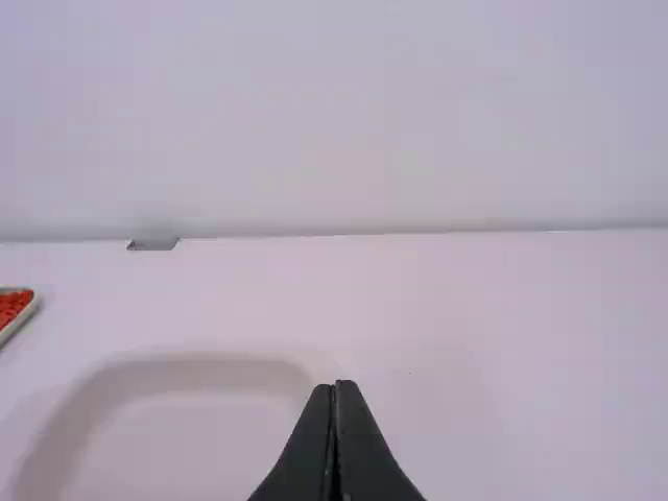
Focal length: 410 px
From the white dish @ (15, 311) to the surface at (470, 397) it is 44.5 centimetres.
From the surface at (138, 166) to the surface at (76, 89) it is 11.2 centimetres.
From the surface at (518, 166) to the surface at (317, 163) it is 27.6 centimetres.
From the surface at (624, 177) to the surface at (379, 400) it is 49.8 centimetres.
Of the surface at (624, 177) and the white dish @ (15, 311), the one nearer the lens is the white dish @ (15, 311).
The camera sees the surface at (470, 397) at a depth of 33.6 centimetres.
